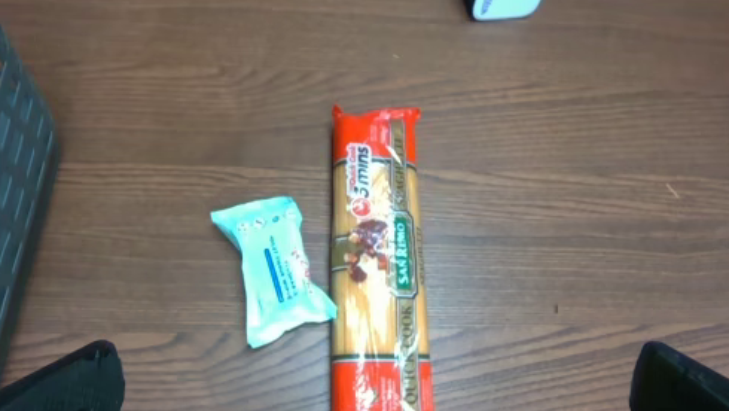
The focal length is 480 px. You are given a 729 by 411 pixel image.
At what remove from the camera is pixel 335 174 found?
463 millimetres

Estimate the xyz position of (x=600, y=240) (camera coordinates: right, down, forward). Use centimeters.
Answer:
(24.4, 3.6, 49.7)

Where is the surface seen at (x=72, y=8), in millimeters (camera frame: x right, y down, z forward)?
(-327, -221, 535)

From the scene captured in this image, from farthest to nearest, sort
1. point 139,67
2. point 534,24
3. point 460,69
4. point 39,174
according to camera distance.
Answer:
1. point 534,24
2. point 460,69
3. point 139,67
4. point 39,174

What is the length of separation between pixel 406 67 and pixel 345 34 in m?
0.082

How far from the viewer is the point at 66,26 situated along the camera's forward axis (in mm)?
525

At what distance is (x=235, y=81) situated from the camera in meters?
0.521

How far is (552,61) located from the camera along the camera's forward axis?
0.584 metres

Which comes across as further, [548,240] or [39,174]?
[548,240]

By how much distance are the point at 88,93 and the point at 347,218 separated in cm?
30.3

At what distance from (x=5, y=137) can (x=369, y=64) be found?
353 mm

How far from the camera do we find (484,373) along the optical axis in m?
0.433

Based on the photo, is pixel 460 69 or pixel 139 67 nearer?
pixel 139 67

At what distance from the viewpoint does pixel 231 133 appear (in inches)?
19.55

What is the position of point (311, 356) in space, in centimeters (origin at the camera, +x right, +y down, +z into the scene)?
(-4.6, 13.1, 42.1)

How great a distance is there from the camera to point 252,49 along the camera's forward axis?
21.25 inches

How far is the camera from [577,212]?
1.662ft

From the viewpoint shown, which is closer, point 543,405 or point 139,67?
point 543,405

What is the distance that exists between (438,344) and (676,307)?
24.9cm

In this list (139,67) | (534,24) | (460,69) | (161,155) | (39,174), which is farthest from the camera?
(534,24)

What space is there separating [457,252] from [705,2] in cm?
53.9

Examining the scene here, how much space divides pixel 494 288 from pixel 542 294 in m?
0.048

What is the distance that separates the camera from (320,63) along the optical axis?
544mm
